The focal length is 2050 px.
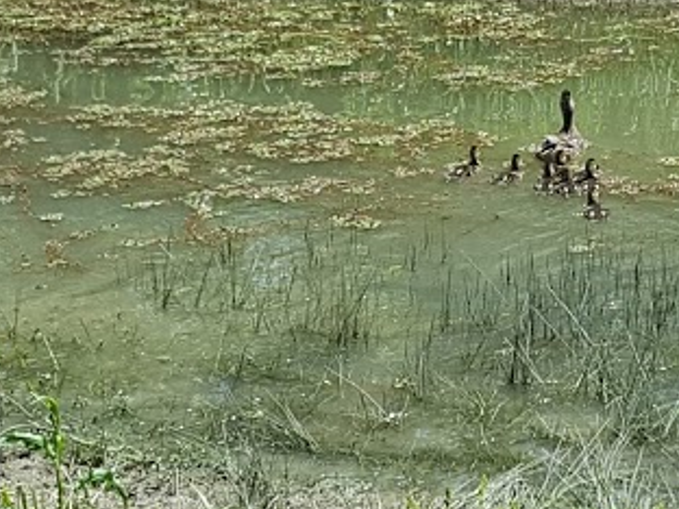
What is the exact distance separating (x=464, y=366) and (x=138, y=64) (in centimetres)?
341

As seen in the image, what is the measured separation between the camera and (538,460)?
4105mm

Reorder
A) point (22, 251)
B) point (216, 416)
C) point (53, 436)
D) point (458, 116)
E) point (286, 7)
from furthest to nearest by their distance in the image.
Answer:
1. point (286, 7)
2. point (458, 116)
3. point (22, 251)
4. point (216, 416)
5. point (53, 436)

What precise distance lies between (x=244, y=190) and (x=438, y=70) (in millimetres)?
1549

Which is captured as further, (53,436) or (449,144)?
(449,144)

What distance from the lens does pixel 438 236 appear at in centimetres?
560

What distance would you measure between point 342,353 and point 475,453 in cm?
70

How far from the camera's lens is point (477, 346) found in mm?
4761

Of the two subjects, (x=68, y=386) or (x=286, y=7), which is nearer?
(x=68, y=386)

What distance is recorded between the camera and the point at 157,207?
237 inches

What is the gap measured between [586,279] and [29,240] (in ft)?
5.20

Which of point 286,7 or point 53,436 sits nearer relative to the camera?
point 53,436

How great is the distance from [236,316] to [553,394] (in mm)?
961

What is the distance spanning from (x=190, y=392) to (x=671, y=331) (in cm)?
111

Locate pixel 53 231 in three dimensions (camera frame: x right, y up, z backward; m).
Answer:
(-0.79, 0.07, -5.83)

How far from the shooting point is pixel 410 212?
19.1 feet

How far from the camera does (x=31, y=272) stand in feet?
18.0

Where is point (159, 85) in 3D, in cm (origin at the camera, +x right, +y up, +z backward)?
(-64, 61, -744)

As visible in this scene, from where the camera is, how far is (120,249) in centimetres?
564

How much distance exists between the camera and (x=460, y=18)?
822 cm

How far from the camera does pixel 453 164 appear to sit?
6.26m

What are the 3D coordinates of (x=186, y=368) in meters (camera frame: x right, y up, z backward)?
(-0.35, -0.26, -4.76)

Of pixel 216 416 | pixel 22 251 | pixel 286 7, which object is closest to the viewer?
pixel 216 416
